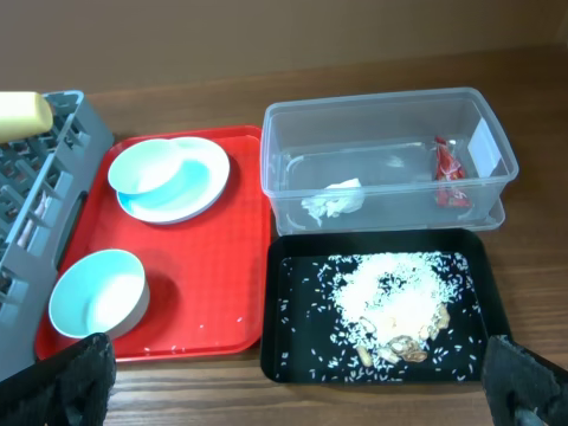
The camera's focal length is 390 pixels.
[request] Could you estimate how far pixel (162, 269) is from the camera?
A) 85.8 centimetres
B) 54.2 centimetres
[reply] B)
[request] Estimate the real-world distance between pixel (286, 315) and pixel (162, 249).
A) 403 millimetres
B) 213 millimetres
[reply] B)
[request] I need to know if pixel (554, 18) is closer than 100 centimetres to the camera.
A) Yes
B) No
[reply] A)
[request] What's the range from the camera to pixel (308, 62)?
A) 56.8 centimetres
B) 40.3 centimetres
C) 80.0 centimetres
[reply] C)
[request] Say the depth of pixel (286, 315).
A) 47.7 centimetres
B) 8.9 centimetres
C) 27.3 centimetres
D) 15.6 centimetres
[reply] A)
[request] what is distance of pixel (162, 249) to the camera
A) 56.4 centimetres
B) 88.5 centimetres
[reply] A)
